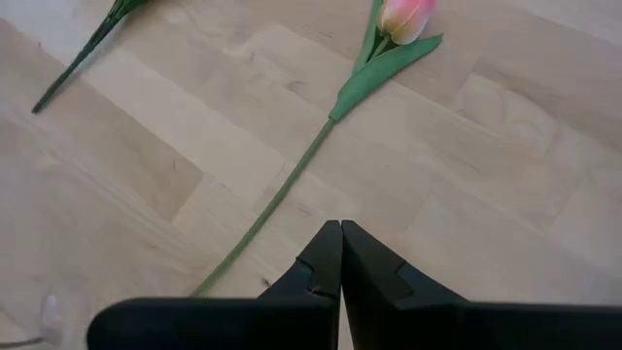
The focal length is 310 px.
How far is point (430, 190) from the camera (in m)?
0.214
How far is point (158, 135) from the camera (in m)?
0.269
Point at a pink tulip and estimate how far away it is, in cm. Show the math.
Position in the image: (403, 17)
Opposite edges: (378, 22), (427, 22)
Span in pixels = 427 - 378 = 49 px
Physical span ≈ 3.3 cm
Depth = focal length * physical span / span in pixels = 310 * 3.3 / 49 = 20.9 cm
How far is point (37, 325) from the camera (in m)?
0.248
